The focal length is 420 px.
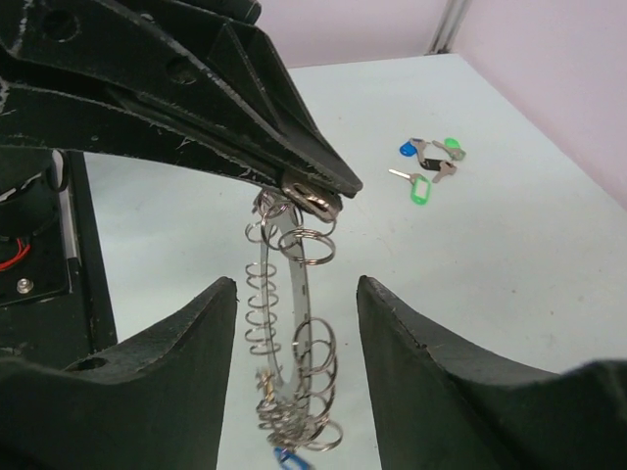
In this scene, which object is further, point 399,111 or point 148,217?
point 399,111

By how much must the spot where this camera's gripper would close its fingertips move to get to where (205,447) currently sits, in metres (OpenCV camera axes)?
(-0.019, 0.031, -0.054)

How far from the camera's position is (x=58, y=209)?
0.445 meters

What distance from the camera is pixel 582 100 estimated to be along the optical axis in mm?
659

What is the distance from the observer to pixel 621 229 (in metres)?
0.602

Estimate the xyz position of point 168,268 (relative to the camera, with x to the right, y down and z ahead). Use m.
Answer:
(-0.154, 0.036, 0.440)

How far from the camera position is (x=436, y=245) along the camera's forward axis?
0.526 m

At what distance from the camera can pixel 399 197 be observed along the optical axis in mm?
566

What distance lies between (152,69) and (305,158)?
58 millimetres

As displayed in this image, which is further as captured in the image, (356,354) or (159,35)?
(356,354)

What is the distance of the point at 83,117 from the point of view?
11.9cm

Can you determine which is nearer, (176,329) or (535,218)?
(176,329)

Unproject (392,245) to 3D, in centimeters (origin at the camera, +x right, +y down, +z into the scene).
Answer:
(9.5, 1.3, 51.3)

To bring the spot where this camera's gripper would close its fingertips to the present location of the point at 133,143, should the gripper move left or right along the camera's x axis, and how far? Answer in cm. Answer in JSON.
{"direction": "left", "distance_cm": 5.2}

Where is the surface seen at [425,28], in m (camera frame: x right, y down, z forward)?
(0.224, -0.413, 0.850)

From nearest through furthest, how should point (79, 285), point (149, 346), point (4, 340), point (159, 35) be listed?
1. point (149, 346)
2. point (159, 35)
3. point (4, 340)
4. point (79, 285)

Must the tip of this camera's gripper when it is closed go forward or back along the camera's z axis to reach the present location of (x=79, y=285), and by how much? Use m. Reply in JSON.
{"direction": "forward", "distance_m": 0.256}

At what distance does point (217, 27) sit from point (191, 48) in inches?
0.53

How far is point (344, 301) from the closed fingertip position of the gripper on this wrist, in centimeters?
31.2

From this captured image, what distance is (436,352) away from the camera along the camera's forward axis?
0.082 m

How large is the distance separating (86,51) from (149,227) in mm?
387

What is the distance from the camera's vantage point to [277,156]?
0.483ft

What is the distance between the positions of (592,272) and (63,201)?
0.646 meters

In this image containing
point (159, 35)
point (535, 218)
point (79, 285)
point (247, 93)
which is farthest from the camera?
point (535, 218)

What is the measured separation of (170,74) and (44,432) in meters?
0.106

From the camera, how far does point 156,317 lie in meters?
0.406

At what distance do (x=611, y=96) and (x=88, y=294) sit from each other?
0.735m
